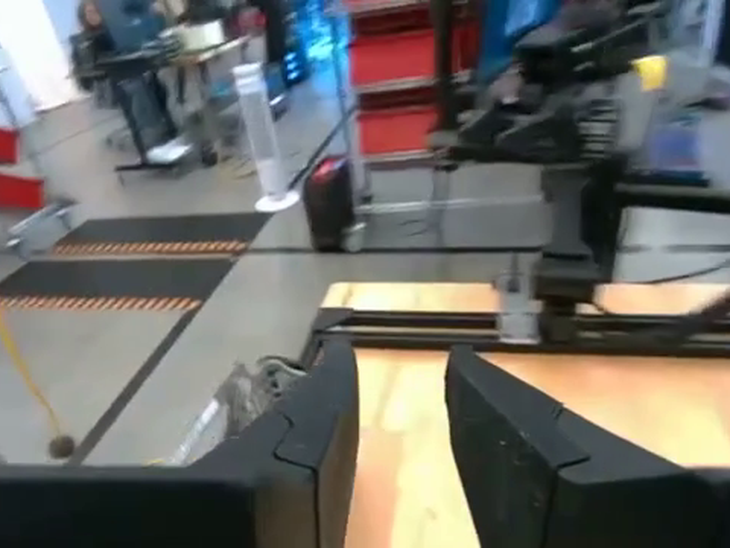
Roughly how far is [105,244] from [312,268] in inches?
60.50

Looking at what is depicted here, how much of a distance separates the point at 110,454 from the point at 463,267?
1.687m

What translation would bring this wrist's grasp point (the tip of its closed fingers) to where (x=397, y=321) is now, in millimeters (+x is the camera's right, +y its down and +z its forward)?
(43, 58, 694)

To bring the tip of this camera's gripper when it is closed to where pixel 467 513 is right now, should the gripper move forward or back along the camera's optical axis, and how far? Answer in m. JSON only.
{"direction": "forward", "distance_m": 0.417}

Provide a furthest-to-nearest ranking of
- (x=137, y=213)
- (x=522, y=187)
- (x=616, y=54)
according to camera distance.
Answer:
(x=137, y=213) → (x=522, y=187) → (x=616, y=54)

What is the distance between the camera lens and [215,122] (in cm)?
416.4

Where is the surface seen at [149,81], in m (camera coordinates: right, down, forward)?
(-1.725, -1.543, 3.940)

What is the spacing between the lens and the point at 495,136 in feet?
1.740

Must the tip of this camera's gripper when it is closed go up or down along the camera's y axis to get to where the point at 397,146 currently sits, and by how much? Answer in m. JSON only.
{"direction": "up", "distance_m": 0.660}

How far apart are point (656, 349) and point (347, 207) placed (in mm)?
2167

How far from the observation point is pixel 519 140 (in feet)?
1.574

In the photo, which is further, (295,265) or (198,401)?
(295,265)

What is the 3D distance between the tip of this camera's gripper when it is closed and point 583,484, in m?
0.054

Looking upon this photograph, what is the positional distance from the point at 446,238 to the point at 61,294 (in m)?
2.156

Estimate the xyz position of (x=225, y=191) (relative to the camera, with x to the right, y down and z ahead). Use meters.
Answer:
(-1.036, -0.617, 3.674)

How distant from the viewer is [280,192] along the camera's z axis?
11.012 feet

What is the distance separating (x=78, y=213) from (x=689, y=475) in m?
4.292

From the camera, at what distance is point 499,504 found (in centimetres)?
8.4

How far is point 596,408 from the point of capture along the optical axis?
2.020 ft

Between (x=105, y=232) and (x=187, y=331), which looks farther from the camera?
(x=105, y=232)

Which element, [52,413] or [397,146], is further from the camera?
[397,146]

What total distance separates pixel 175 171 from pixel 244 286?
2147 millimetres

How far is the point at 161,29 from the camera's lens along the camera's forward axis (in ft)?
12.525

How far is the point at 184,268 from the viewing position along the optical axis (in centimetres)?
280.0

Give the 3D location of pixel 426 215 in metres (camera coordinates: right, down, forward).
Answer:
(0.358, -0.339, 2.871)

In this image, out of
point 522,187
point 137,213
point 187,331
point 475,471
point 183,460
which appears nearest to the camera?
point 475,471

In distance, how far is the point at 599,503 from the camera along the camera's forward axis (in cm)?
5.5
